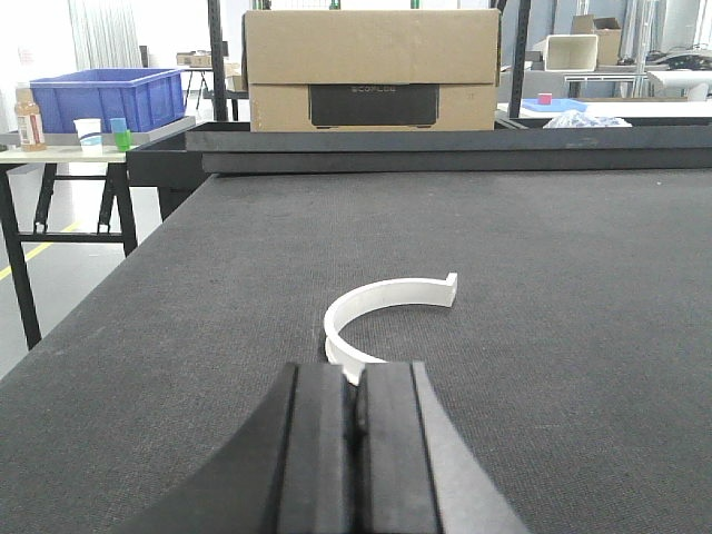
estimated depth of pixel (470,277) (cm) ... 58.2
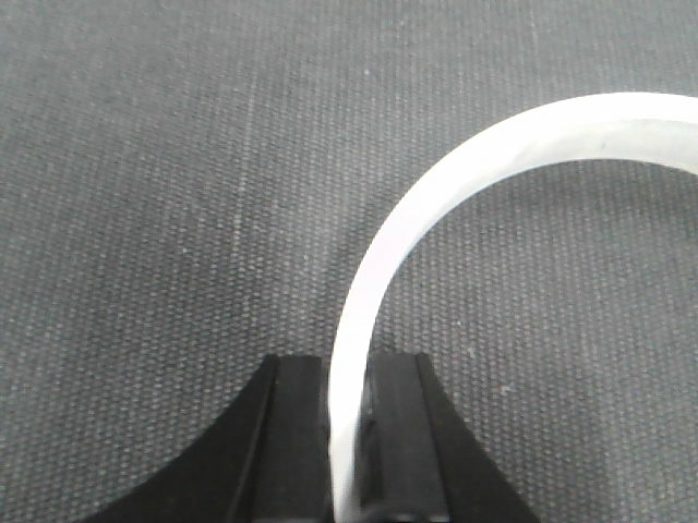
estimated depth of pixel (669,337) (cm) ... 14.6
